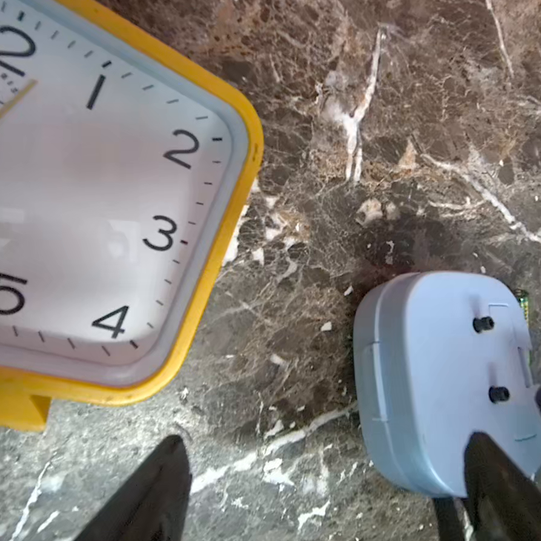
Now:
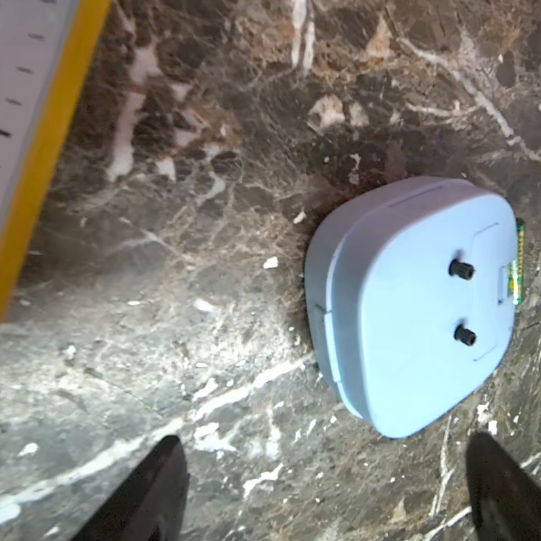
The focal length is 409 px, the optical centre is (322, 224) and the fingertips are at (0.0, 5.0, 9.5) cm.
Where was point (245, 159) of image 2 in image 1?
[311, 247]
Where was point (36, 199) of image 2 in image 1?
[208, 284]
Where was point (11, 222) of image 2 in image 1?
[193, 299]
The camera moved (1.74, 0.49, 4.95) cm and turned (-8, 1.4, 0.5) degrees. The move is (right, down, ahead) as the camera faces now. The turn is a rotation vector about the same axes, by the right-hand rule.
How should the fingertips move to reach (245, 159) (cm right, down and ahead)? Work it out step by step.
Same point in image 1: (311, 247)
Lens distortion: small
With the camera's turn undone = (311, 247) rotated by (8, -1.4, -0.5) degrees = (301, 190)
Disparity in x = 301 − 245 = 56 px
Pixels from centre = 301 − 322 = -21 px
Depth = (focal length × move right − pixels from centre × move ahead) / disparity = (409 × 1.74 − (-21) × 4.95) / 56 = (711.66 − (-103.95)) / 56 = 815.61 / 56 = 14.6 cm
Right of the camera = (x − centre x) × depth / focal length = (245 − 322) × 14.6 / 409 = -2.7 cm
Down from the camera = (y − centre y) × depth / focal length = (159 − 224) × 14.6 / 409 = -2.3 cm
Offset = (right, down, depth) − fingertips = (-2.7, -2.3, 14.6) − (0.0, 5.0, 9.5) = (-2.7, -7.3, 5.1) cm
Would the fingertips close on that exact spot? no
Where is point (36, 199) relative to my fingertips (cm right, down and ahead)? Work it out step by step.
Same point in image 1: (208, 284)
Lens distortion: small
With the camera's turn undone = (208, 284) rotated by (8, -1.4, -0.5) degrees = (199, 228)
Disparity in x = 199 − 36 = 163 px
Pixels from centre = 199 − 322 = -123 px
Depth = (focal length × move right − pixels from centre × move ahead) / disparity = (409 × 1.74 − (-123) × 4.95) / 163 = (711.66 − (-608.85)) / 163 = 1320.51 / 163 = 8.1 cm
Right of the camera = (x − centre x) × depth / focal length = (36 − 322) × 8.1 / 409 = -5.7 cm
Down from the camera = (y − centre y) × depth / focal length = (199 − 224) × 8.1 / 409 = -0.5 cm
Offset = (right, down, depth) − fingertips = (-5.7, -0.5, 8.1) − (0.0, 5.0, 9.5) = (-5.7, -5.5, -1.4) cm
Would the fingertips close on that exact spot? no
